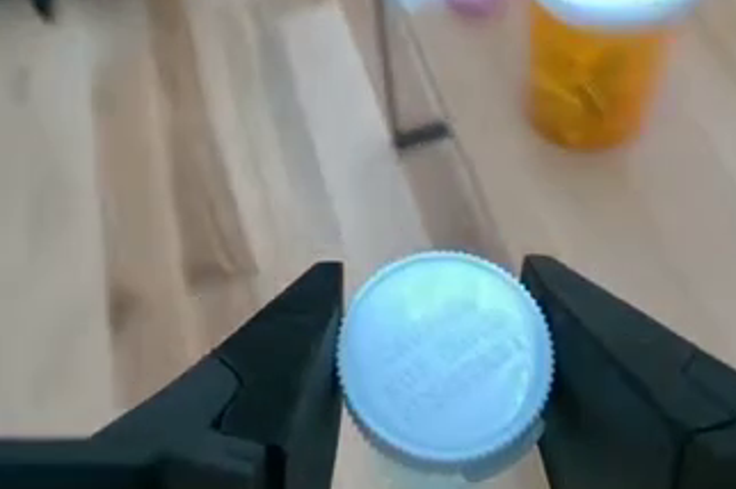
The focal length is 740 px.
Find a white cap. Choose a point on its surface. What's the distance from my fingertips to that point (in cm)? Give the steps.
Where the fingertips would meet: pixel (429, 291), depth ≈ 10.9 cm
White cap: pixel (446, 353), depth ≈ 8.5 cm
Ahead = object depth − fingertip depth = 8.5 − 10.9 = -2.4 cm
Right of the fingertips ≈ 0.0 cm
Down from the fingertips ≈ 0.3 cm
Distance = √(ahead² + right² + down²) = √((-2.4)² + 0.0² + 0.3²) = 2.4 cm
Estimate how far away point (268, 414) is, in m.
0.064
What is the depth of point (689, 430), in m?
0.061
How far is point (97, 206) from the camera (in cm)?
43.5
